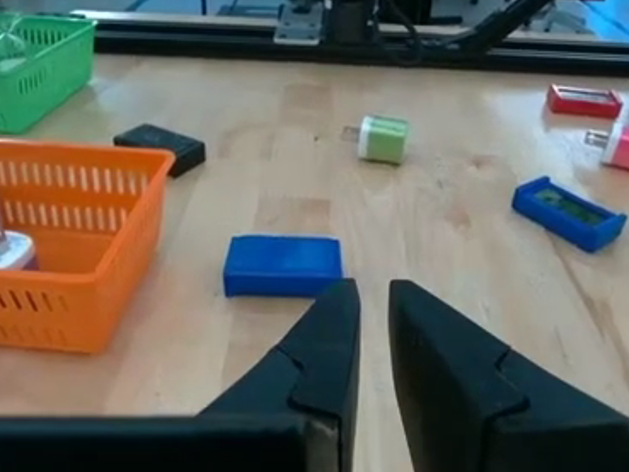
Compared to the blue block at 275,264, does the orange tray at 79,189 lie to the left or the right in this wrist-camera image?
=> Left.
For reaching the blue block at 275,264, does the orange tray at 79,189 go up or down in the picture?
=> Down.
